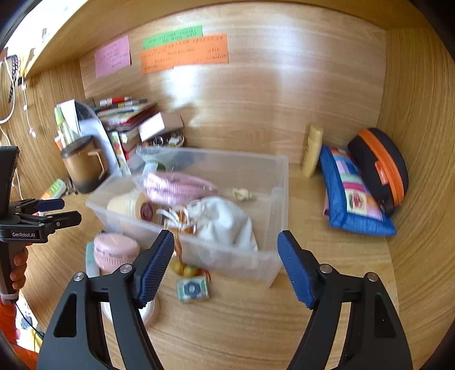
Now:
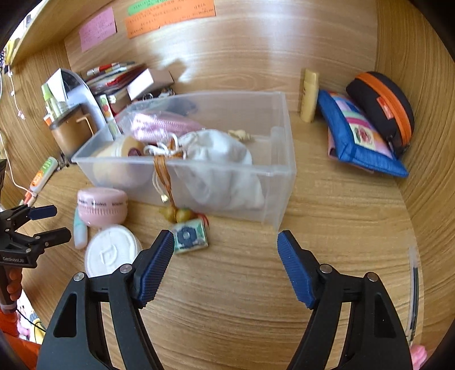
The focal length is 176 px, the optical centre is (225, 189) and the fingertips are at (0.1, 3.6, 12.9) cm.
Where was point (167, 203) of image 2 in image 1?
[176, 258]
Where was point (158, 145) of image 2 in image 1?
[171, 212]
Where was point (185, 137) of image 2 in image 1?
[195, 208]
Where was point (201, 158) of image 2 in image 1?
[208, 233]
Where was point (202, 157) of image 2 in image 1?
[209, 232]
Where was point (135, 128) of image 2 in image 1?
[147, 186]
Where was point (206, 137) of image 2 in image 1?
[213, 209]
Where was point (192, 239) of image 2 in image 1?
[196, 292]
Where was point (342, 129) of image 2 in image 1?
[337, 196]
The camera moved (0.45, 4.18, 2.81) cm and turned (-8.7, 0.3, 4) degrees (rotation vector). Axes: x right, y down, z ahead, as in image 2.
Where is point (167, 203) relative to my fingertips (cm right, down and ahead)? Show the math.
In image 1: (176, 258)
Lens distortion: too large to triangulate
Estimated depth ≈ 18.5 cm
Right of the camera ≈ -6.3 cm
Down from the camera ≈ 1.6 cm
Offset = (right, down, depth) - fingertips = (-6.3, 1.6, 18.5) - (0.1, 3.6, 12.9) = (-6.4, -2.0, 5.6) cm
Between the fingers? no
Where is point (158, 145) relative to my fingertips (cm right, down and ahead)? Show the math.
In image 1: (171, 212)
Lens distortion: too large to triangulate
Estimated depth ≈ 15.1 cm
Right of the camera ≈ -6.1 cm
Down from the camera ≈ -4.0 cm
Offset = (right, down, depth) - fingertips = (-6.1, -4.0, 15.1) - (0.1, 3.6, 12.9) = (-6.2, -7.6, 2.2) cm
Between the fingers? no
